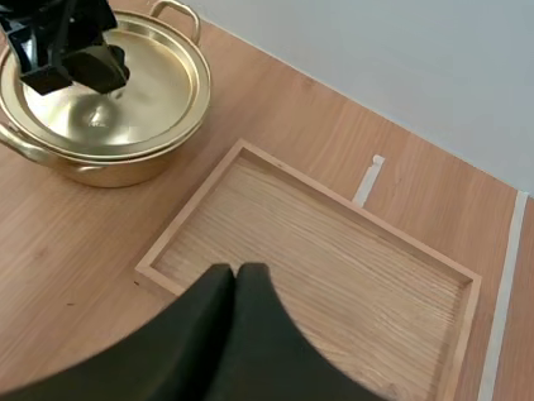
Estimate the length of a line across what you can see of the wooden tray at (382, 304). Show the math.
True size ≈ 25.9 cm
Opposite edges: (184, 207), (460, 365)
Size in pixels = √((460 - 184)² + (365 - 207)²) = 318 px
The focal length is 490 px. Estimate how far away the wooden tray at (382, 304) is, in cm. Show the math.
Depth = focal length × true size / size in pixels = 490 × 25.9 / 318 = 39.9 cm
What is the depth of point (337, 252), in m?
0.44
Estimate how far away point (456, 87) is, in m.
0.50
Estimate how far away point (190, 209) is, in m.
0.41
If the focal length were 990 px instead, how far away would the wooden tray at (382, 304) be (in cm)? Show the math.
Depth = focal length × true size / size in pixels = 990 × 25.9 / 318 = 80.6 cm
